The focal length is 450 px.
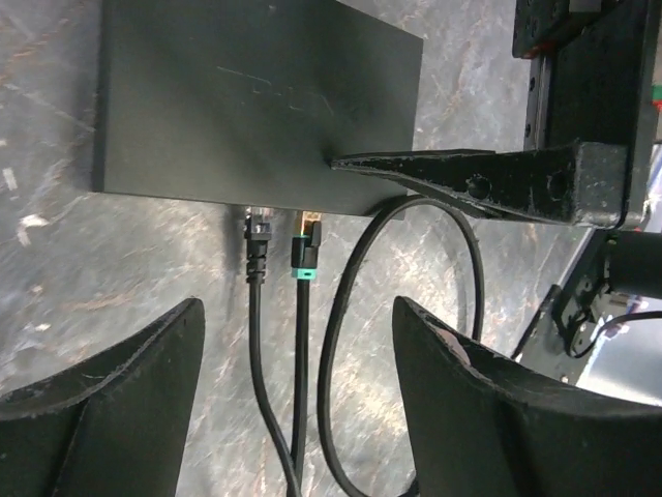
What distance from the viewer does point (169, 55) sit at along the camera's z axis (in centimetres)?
16.2

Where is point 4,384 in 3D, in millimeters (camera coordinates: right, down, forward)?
(-127, 53, 165)

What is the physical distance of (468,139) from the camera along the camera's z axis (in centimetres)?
32.2

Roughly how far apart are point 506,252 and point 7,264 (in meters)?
0.335

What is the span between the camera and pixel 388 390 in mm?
303

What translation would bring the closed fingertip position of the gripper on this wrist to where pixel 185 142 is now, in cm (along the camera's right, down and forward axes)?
(-4.6, -6.1, 2.4)

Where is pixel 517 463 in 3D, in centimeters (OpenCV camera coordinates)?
(2.6, 3.0, 6.4)

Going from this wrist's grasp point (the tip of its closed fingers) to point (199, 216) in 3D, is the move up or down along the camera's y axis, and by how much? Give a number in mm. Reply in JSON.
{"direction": "up", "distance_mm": 34}

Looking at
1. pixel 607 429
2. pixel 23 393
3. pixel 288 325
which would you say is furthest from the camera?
pixel 288 325

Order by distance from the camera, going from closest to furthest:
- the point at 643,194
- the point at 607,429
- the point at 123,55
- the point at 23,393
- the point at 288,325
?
1. the point at 607,429
2. the point at 23,393
3. the point at 643,194
4. the point at 123,55
5. the point at 288,325

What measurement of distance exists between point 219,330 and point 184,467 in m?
0.070

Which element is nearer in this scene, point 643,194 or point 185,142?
point 643,194

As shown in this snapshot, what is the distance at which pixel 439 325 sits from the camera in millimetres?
115

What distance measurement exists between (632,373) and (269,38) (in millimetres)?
605

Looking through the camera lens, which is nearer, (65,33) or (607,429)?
(607,429)

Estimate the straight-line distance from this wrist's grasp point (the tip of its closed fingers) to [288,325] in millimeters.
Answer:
100

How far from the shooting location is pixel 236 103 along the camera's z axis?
182 mm

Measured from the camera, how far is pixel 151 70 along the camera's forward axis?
160mm

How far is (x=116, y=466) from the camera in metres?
0.075

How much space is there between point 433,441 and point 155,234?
14.6cm

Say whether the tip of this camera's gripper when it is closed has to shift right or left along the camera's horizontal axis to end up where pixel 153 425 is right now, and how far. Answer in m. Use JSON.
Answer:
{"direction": "left", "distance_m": 0.027}

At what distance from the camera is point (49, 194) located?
0.548ft

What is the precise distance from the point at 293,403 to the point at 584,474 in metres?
0.215

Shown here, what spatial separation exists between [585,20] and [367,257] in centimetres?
15.7

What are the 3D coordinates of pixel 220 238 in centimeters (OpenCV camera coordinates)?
(-5.4, -0.5, 21.4)

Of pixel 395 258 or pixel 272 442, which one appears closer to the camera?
pixel 272 442

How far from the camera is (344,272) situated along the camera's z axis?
0.811 feet
